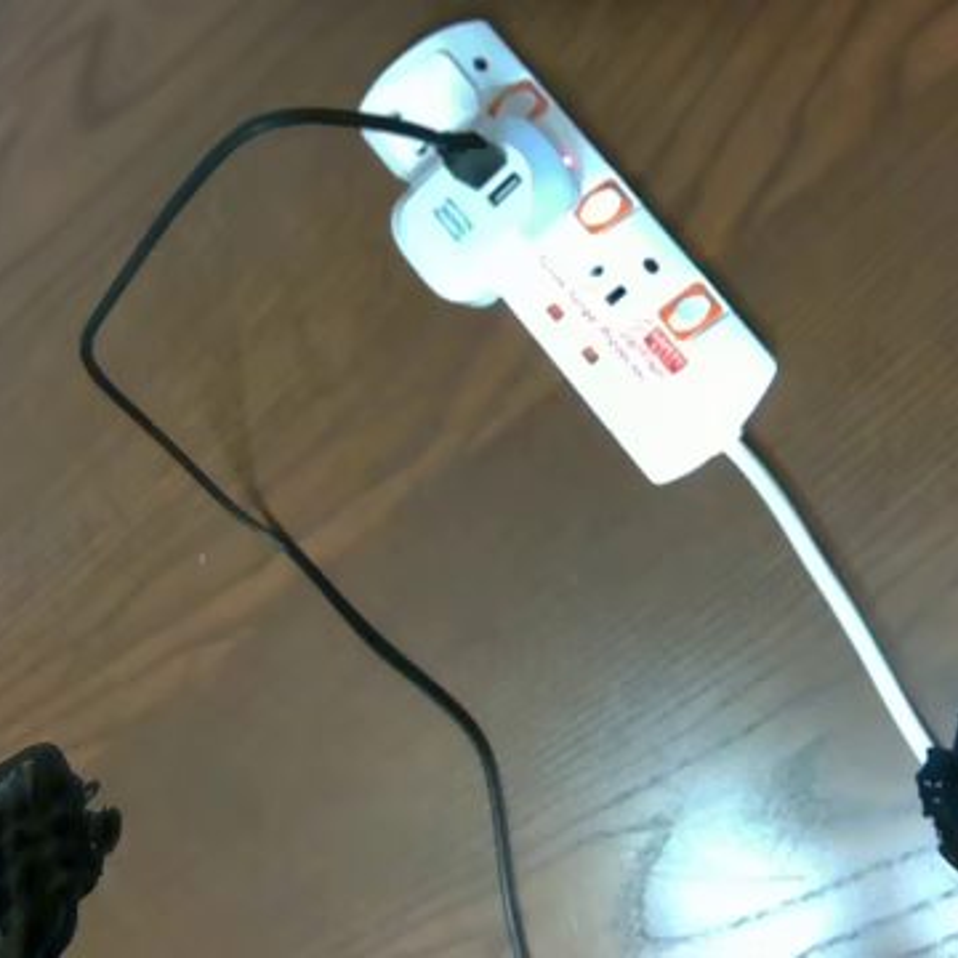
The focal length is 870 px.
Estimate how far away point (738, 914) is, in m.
0.359
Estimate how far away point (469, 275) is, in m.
0.319
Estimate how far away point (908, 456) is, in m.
0.328
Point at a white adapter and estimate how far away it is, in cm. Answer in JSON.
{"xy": [536, 238], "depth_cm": 31.8}
